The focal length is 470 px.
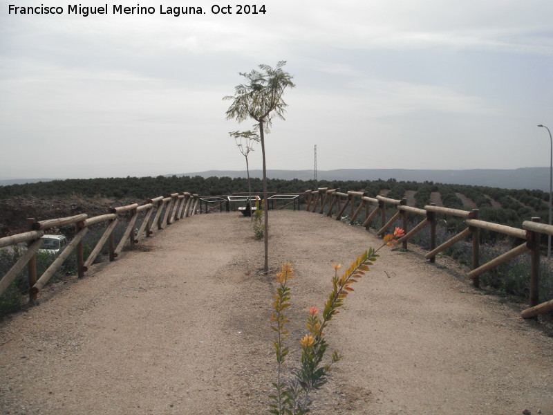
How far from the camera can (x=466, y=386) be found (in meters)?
3.59

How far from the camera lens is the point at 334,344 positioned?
14.6 ft

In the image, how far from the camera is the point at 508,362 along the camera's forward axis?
4.02 metres

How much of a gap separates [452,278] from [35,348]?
223 inches

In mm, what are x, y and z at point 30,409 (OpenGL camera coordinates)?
(-1703, -1397, -3221)

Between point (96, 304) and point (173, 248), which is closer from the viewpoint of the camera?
point (96, 304)

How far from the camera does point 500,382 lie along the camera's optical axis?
11.9 ft

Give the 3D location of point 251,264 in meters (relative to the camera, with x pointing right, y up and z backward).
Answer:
(-0.45, -1.01, -8.28)

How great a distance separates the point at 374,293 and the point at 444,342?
185 centimetres

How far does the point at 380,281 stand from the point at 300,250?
288 centimetres

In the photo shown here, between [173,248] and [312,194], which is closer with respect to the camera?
[173,248]

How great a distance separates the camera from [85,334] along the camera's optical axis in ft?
15.6

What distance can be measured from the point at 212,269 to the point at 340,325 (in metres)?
3.40

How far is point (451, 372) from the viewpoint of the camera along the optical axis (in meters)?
3.84

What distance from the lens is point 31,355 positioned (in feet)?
13.7

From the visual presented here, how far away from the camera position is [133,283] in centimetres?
688

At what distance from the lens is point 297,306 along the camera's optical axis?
574cm

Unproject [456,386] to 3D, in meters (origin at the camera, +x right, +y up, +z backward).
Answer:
(1.39, -1.38, -3.60)

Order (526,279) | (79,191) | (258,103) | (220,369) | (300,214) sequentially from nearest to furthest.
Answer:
(220,369), (526,279), (258,103), (300,214), (79,191)

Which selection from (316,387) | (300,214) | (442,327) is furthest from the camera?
(300,214)

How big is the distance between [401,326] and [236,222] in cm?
1108

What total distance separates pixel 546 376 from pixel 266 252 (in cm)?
452

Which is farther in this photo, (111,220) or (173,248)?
(173,248)
